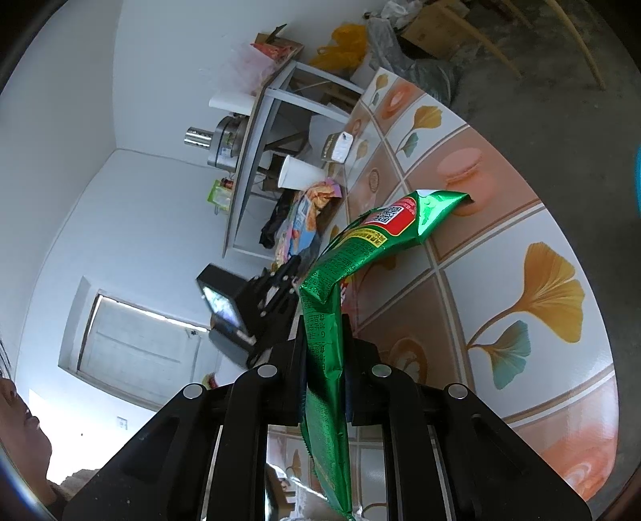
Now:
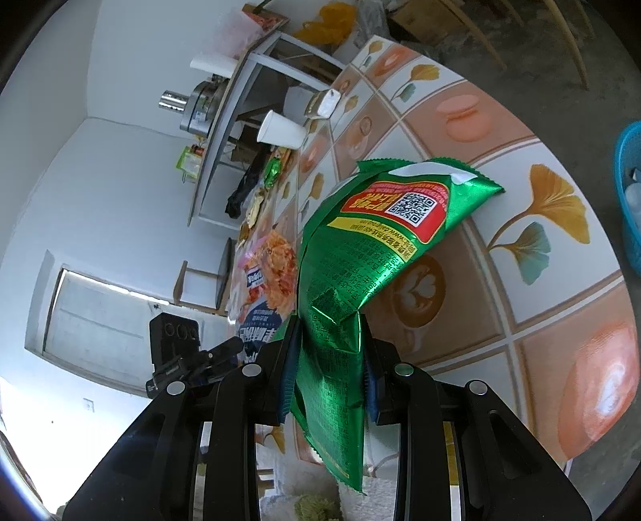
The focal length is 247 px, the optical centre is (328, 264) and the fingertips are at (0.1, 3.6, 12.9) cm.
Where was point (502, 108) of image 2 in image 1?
[506, 163]
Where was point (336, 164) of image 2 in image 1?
[349, 219]
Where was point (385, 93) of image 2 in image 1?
[391, 142]
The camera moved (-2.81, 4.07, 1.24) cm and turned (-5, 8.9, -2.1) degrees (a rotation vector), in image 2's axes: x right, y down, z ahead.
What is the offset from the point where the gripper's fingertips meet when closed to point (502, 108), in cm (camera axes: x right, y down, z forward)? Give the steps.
Same point in image 1: (506, 163)
Lens distortion: too large to triangulate
Estimated depth ≈ 11.6 cm
Right of the camera ≈ 12.4 cm
Down from the camera ≈ -11.1 cm
Offset = (right, down, depth) − fingertips = (12.4, -11.1, 11.6) − (0.1, 3.6, 12.9) = (12.3, -14.7, -1.3) cm
Between the fingers? no
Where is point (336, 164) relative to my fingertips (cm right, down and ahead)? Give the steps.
Same point in image 1: (349, 219)
Lens distortion: too large to triangulate
Estimated depth ≈ 28.2 cm
Right of the camera ≈ 1.0 cm
Down from the camera ≈ -12.1 cm
Offset = (right, down, depth) − fingertips = (1.0, -12.1, 28.2) − (0.1, 3.6, 12.9) = (0.9, -15.7, 15.3) cm
Between the fingers? no
